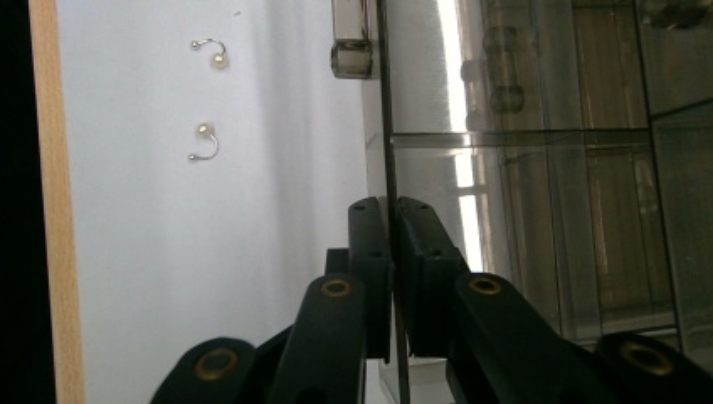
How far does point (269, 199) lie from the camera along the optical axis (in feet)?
0.497

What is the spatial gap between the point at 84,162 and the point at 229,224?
6.1cm

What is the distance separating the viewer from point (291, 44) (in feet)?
0.510

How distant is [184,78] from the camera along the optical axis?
0.488ft

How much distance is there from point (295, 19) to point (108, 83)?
0.262 feet

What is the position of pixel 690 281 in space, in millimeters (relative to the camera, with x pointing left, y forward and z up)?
(-71, 76, -17)

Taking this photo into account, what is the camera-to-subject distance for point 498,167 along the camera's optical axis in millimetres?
162

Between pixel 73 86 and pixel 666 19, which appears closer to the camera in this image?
pixel 666 19

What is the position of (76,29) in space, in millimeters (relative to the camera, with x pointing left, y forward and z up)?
(111, 144, 69)

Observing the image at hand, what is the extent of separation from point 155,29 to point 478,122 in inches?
5.55

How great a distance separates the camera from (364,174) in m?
0.158

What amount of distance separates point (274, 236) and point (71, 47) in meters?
0.110

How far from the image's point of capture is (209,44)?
15.1 centimetres

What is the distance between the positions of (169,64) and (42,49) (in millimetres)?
50

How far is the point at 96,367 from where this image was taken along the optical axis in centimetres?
14.0

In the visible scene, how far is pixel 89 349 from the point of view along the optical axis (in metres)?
0.140

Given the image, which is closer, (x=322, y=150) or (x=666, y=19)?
(x=666, y=19)

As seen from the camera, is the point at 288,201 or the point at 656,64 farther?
the point at 288,201

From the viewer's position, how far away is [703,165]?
0.086m

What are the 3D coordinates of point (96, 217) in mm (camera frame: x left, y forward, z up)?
(101, 142, -6)
